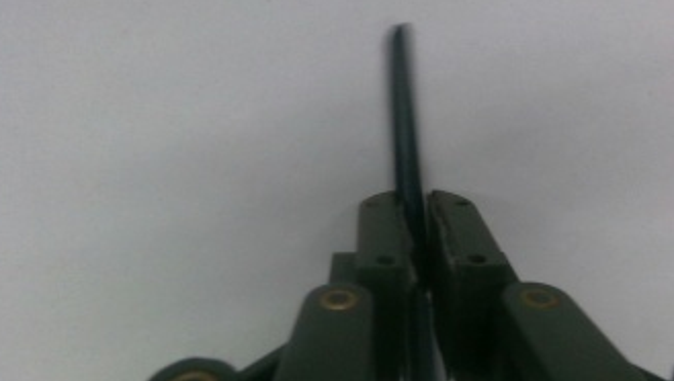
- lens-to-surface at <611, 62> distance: 0.101 m
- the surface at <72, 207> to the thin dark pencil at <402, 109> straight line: 0.081 m
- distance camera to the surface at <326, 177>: 0.106 m
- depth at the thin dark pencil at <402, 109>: 0.103 m
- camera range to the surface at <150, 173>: 0.108 m
